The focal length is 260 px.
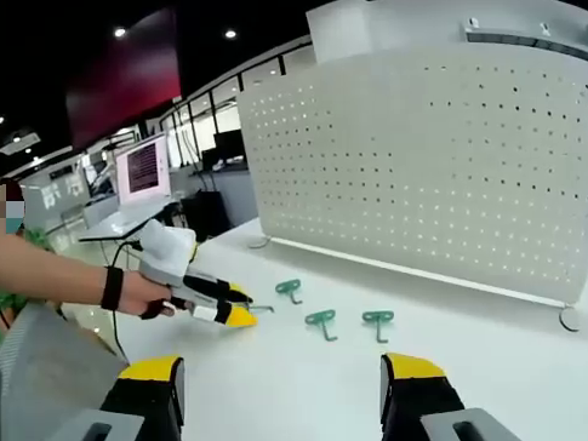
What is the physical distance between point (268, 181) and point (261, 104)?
6.89 inches

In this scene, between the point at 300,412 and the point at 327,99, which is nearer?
the point at 300,412

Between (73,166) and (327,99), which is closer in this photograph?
(327,99)

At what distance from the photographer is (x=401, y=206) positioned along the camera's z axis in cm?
39.3

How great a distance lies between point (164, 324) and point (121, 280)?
13.5 centimetres

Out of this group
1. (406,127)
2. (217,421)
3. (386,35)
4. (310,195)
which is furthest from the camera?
(386,35)

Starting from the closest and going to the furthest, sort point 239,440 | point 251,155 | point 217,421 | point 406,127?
point 239,440 → point 217,421 → point 406,127 → point 251,155

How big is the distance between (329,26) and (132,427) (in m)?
3.195

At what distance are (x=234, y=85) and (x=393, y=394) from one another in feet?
17.386

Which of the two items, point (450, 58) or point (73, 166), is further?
point (73, 166)

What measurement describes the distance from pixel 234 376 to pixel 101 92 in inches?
37.65

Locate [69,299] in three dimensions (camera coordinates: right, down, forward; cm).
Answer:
(-31.0, 10.4, 24.1)

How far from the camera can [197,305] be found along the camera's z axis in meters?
0.304

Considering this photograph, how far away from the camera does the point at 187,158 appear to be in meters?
5.551

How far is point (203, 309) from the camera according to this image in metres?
0.309

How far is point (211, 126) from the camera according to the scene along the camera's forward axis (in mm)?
5250

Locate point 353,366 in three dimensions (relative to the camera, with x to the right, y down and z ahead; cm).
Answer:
(7.2, 17.0, 26.1)

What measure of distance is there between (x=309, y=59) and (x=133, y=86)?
3.421 m

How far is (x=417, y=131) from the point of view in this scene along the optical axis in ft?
1.088

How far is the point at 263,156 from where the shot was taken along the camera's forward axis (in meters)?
0.563

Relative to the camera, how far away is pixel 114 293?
0.276m

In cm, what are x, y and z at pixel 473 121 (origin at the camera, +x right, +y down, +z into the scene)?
(24.5, -13.9, 26.9)

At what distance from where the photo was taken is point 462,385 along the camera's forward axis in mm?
192
